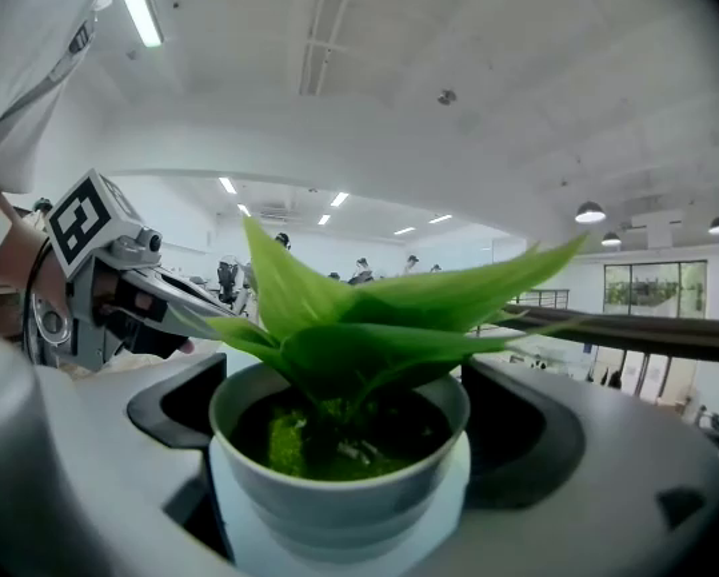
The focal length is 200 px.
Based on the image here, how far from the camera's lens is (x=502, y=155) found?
3007mm

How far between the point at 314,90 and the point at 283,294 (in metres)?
3.054

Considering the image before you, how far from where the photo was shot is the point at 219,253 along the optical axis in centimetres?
581.1

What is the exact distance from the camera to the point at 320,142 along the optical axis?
2.061 metres

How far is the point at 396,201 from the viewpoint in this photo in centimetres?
258.3

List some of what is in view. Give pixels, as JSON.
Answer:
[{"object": "potted plant", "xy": [340, 461]}]

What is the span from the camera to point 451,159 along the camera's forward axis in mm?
2737

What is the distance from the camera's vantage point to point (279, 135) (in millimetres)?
1870

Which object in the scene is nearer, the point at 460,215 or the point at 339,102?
the point at 339,102

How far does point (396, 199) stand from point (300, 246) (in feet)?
16.700

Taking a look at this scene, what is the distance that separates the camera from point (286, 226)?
659.4cm

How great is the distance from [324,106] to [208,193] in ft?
15.427

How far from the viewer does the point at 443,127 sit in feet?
8.417

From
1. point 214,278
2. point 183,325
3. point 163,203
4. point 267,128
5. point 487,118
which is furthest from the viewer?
point 214,278

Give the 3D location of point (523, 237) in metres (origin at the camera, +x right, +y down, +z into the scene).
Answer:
(3.751, -1.042, 3.824)

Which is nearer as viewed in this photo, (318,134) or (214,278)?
(318,134)

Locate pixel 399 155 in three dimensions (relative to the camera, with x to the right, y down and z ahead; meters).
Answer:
(0.601, -1.846, 2.446)

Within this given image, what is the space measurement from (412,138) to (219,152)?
2.656 meters
